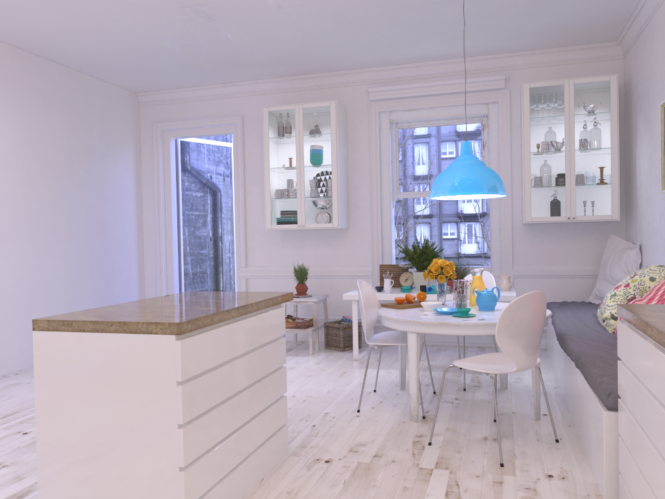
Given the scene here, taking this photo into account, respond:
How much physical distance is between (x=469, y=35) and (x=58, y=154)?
13.5ft

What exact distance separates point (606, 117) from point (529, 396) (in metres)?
2.71

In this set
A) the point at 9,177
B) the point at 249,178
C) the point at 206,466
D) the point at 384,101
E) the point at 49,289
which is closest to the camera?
the point at 206,466

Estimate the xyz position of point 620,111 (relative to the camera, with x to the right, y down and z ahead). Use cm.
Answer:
(275, -132, 550)

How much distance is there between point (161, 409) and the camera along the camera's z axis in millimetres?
2095

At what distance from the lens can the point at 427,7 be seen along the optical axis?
4.53m

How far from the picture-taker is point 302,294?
19.4 ft

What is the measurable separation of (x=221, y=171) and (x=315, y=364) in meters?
3.46

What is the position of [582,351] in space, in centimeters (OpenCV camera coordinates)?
(138, 56, 316)

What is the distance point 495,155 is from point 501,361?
3.20 m

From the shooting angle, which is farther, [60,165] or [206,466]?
[60,165]

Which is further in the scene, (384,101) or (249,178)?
(249,178)

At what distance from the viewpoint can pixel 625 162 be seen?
5502 millimetres

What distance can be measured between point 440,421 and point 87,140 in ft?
15.4

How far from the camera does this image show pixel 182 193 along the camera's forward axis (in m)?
7.18

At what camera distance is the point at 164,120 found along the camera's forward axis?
272 inches

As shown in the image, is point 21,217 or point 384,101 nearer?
point 21,217

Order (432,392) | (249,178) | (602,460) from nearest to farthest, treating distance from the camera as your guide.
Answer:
(602,460)
(432,392)
(249,178)

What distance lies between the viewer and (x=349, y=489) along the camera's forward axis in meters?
2.59

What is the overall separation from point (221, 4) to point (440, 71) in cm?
251

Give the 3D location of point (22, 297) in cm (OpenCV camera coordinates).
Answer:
(-283, 44, 525)

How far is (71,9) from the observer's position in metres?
4.42

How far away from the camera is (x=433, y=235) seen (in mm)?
9347
